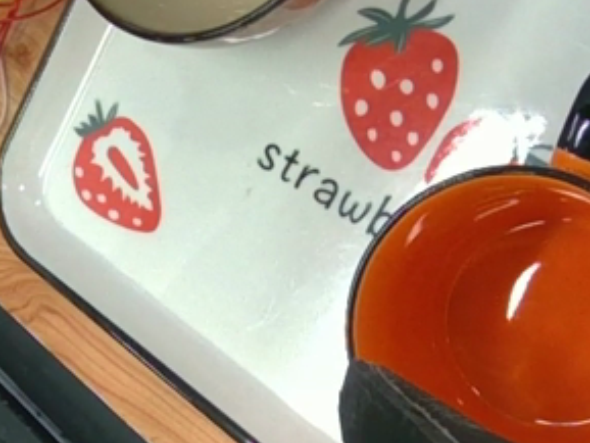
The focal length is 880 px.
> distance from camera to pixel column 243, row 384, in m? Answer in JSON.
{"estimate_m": 0.376}
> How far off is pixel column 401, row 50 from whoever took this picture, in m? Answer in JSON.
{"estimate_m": 0.358}
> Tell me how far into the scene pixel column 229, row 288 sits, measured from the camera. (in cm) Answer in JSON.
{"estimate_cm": 38.3}
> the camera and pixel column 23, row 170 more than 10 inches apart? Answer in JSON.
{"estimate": true}
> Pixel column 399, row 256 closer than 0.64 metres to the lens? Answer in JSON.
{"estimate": true}
